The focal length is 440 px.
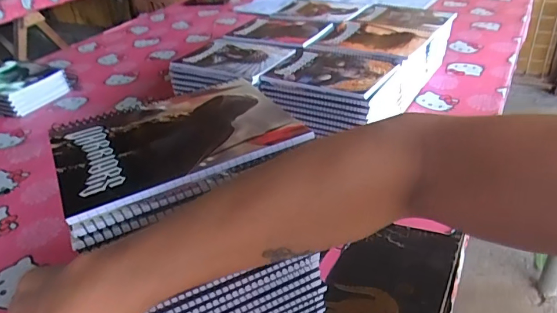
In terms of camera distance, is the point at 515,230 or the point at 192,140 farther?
the point at 192,140

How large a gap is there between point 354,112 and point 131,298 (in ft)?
1.693

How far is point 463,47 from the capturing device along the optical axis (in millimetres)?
1187

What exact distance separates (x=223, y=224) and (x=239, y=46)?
2.320 feet

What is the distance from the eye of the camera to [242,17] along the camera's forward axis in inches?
60.83

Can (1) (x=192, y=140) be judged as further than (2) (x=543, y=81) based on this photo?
No

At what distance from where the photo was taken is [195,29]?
4.916 feet

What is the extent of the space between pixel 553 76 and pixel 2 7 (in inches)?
103.52

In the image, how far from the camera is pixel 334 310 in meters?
0.504

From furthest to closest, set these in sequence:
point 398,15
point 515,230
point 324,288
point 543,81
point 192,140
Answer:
point 543,81 > point 398,15 > point 324,288 > point 192,140 > point 515,230

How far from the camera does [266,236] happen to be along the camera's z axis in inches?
10.59

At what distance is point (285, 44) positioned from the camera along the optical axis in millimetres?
905

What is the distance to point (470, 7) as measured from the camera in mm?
1490

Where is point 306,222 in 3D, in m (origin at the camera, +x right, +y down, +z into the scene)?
(0.017, 0.041, 0.271)

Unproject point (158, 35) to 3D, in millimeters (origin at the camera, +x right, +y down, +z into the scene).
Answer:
(-396, -398, 1445)

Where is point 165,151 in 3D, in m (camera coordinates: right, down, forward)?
(-0.095, -0.004, 0.371)

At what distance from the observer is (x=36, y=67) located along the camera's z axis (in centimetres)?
111.0

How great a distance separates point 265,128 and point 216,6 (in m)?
1.369

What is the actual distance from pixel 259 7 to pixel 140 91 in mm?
657

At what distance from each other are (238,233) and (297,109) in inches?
20.03

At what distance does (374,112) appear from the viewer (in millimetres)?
871

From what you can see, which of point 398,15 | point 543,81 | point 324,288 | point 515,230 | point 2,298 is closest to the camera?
point 515,230

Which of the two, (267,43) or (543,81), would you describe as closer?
(267,43)
